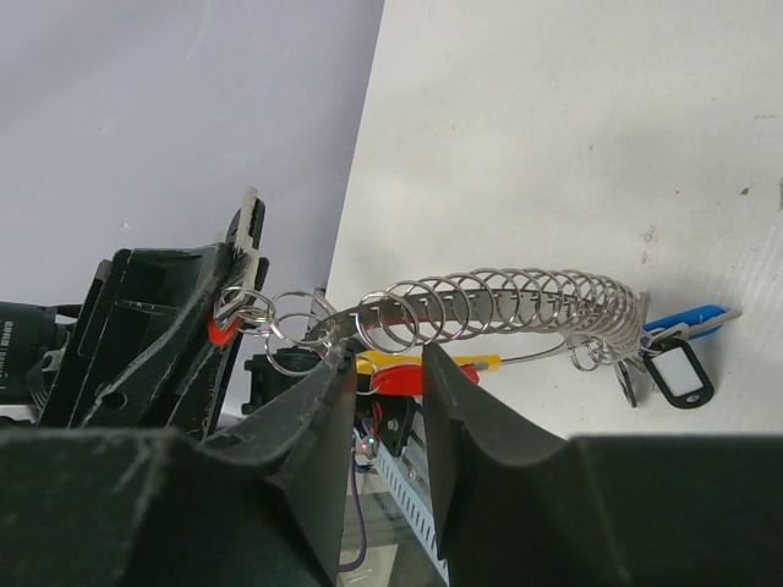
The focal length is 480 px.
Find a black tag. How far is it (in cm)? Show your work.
Position in the image: (678, 373)
Endpoints: (658, 385), (697, 362)
Span in the image = √((697 − 658)² + (385 − 362)²) = 45 px
Real span ≈ 2.1 cm
Distance = focal length × real span ÷ span in the image = 480 × 2.1 ÷ 45 = 22.4 cm
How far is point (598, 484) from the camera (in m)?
0.03
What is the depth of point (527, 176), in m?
0.38
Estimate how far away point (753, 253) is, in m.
0.23
